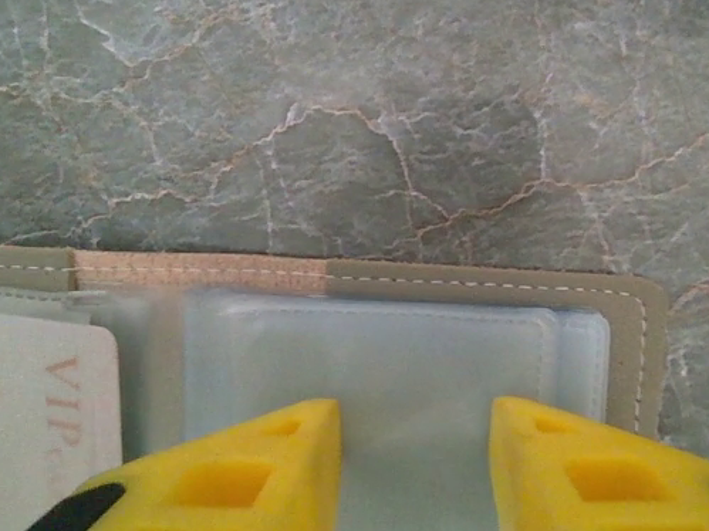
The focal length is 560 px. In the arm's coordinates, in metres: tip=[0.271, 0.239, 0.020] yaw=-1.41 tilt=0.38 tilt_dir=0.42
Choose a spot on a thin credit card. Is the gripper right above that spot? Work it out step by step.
Thin credit card: pixel (34, 381)
Spot straight below the gripper: (418, 416)
Gap right in the image ≈ -0.066 m
Gap up in the image ≈ 0.007 m
Image right, in the arm's axes = (cos(yaw), sin(yaw)) = (cos(-1.41), sin(-1.41)) = (0.160, -0.987)
Image up, in the arm's axes = (-sin(yaw), cos(yaw)) = (0.987, 0.160)
Move = gap right * image right + gap up * image up = -0.066 * (0.160, -0.987) + 0.007 * (0.987, 0.160) = (-0.004, 0.066) m
New position = tip + move = (0.271, 0.239) + (-0.004, 0.066) = (0.267, 0.305) m
Distance to move = sqrt((-0.004)^2 + 0.066^2) = 0.066 m
Lined up (within 0.02 m)? 0.066 >= 0.02, so no
